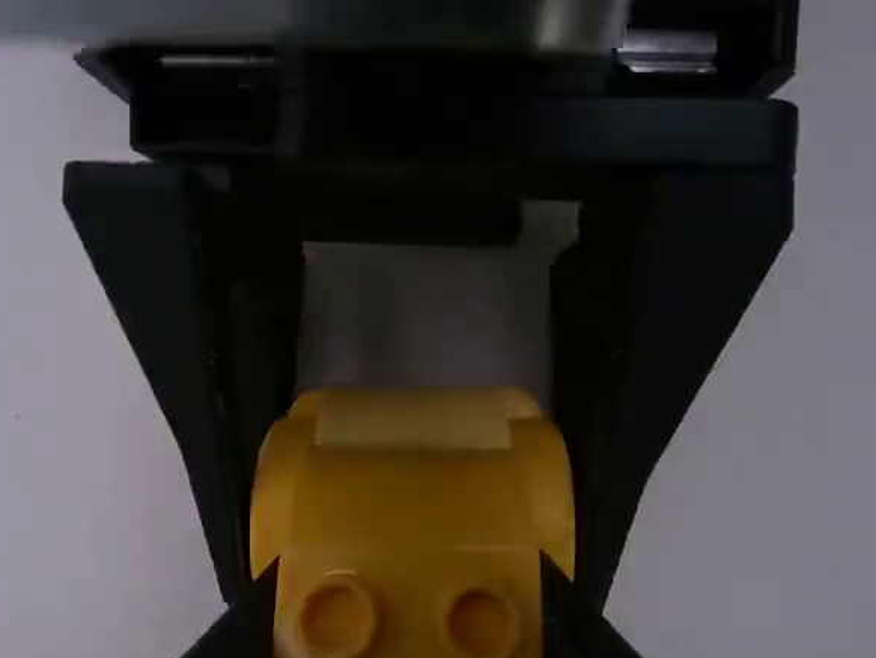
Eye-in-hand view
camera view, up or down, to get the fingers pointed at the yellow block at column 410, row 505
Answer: up
